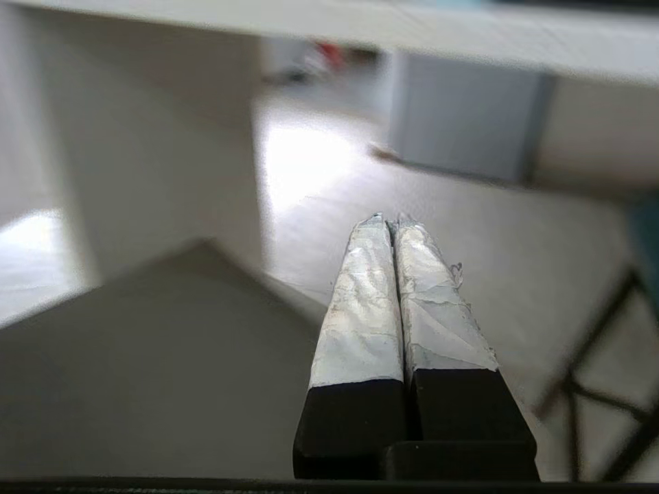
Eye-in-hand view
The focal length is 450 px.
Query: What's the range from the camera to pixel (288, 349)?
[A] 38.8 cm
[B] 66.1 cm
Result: [A] 38.8 cm
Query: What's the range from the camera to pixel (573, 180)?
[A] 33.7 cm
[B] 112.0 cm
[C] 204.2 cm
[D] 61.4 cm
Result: [C] 204.2 cm
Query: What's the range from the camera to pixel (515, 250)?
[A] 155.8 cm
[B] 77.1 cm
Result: [A] 155.8 cm
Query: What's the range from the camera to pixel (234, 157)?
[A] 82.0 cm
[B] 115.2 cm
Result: [B] 115.2 cm
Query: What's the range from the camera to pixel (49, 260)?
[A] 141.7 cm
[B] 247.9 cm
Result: [A] 141.7 cm
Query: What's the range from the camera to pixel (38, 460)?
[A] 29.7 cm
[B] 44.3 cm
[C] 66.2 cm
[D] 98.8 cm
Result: [A] 29.7 cm
